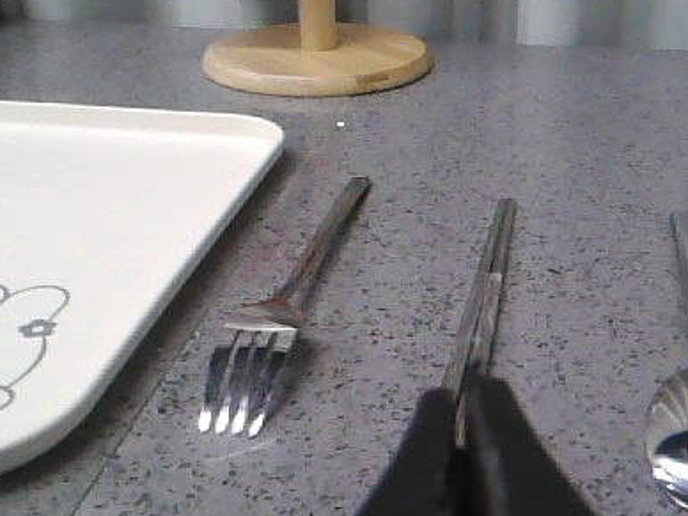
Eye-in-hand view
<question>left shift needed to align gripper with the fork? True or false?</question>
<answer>True</answer>
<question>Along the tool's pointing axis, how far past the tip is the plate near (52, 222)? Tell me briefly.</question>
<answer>Around 9.4 inches to go.</answer>
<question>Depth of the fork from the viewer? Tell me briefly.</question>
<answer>Somewhere near 10.4 inches.</answer>
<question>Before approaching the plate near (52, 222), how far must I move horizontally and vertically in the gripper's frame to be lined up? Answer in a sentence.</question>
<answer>It's 6.6 inches to the left and 2.4 inches down.</answer>
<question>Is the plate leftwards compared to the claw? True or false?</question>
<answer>True</answer>
